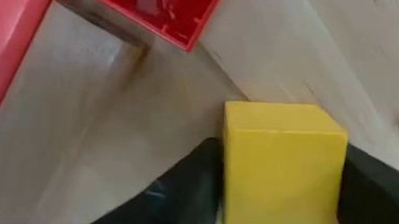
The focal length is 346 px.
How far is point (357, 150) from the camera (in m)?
0.095
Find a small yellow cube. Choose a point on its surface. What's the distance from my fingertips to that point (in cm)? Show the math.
Where the fingertips would meet: at (280, 155), depth: about 10.9 cm
Small yellow cube: at (284, 169), depth: about 8.6 cm
Forward = object depth - fingertip depth = 8.6 - 10.9 = -2.3 cm
Right of the fingertips: about -0.1 cm
Down from the fingertips: about -0.1 cm
Distance = sqrt(forward^2 + right^2 + down^2) = sqrt((-2.3)^2 + (-0.1)^2 + (-0.1)^2) = 2.3 cm
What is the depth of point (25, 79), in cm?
9.2
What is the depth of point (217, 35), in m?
0.107
